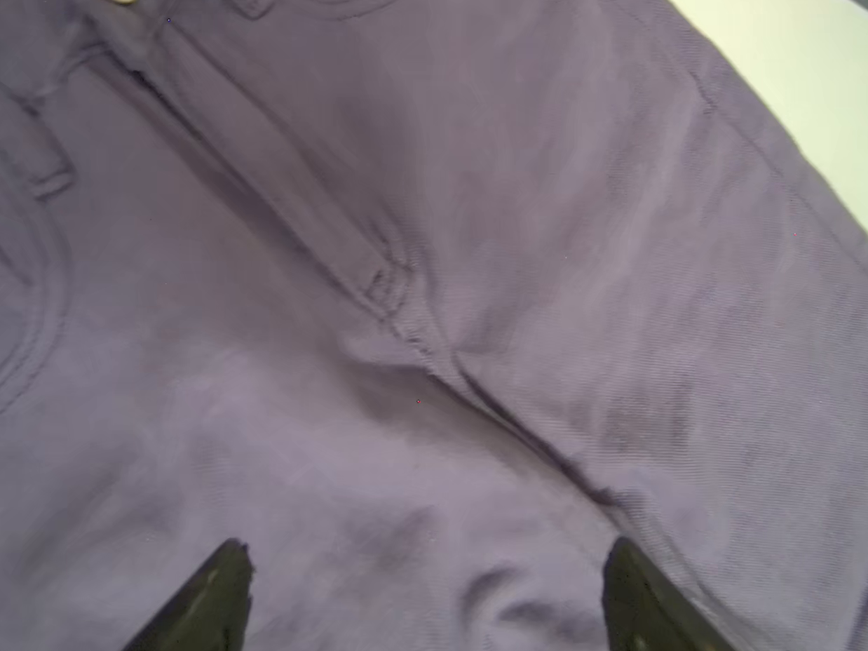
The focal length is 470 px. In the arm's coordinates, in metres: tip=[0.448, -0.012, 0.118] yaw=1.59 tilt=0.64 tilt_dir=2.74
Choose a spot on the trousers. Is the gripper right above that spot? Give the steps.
Trousers: pixel (353, 254)
Going straight down, the gripper lands at: (351, 451)
Error right in the picture ≈ -0.001 m
Error up in the picture ≈ 0.075 m
Picture right, in the arm's axes = (cos(yaw), sin(yaw)) = (cos(1.59), sin(1.59)) = (-0.019, 1.000)
Picture up, in the arm's axes = (-sin(yaw), cos(yaw)) = (-1.000, -0.019)
Move = error right · picture right + error up · picture up = -0.001 · (-0.019, 1.000) + 0.075 · (-1.000, -0.019) = (-0.075, -0.002) m
Target = tip + move = (0.448, -0.012) + (-0.075, -0.002) = (0.373, -0.014) m
Distance to move = √((-0.075)² + (-0.002)²) = 0.075 m
Lined up (within 0.02 m)? 0.075 ≥ 0.02, so no
